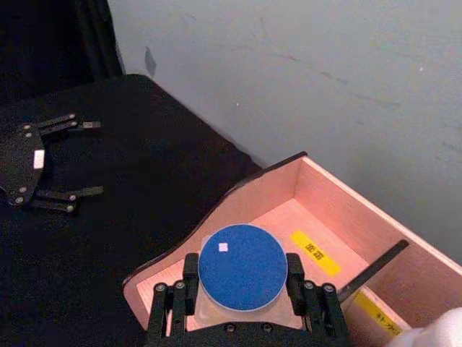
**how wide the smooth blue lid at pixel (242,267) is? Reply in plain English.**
The true width of the smooth blue lid at pixel (242,267) is 46 millimetres.

